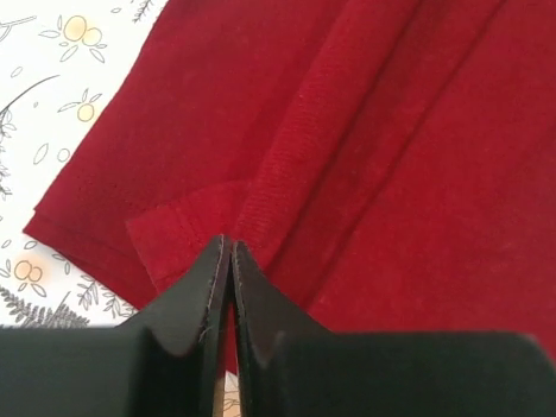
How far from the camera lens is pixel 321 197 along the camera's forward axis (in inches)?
7.79

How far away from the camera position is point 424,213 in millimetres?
201

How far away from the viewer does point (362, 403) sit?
31mm

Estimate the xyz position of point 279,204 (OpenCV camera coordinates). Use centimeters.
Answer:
(0.0, -0.1, 18.4)

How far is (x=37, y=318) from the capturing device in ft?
0.667

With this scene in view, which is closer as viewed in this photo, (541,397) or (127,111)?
(541,397)

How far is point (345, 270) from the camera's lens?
0.198m

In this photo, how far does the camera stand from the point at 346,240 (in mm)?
199

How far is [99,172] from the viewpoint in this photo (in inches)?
8.04

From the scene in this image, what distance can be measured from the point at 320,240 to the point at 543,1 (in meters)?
0.141

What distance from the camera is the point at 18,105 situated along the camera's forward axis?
0.210 meters

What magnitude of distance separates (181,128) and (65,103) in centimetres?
5.8

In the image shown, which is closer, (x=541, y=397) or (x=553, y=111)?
(x=541, y=397)

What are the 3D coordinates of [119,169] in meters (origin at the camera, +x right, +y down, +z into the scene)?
(-0.072, -0.018, 0.204)

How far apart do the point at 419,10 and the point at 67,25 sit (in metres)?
0.163

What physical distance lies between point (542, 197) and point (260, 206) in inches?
4.60

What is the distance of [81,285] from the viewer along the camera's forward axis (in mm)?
204

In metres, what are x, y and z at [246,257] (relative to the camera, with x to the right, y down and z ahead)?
(-0.008, 0.013, 0.122)

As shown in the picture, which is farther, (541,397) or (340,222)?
(340,222)

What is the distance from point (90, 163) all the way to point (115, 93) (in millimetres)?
35

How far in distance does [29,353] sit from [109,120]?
7.59 inches
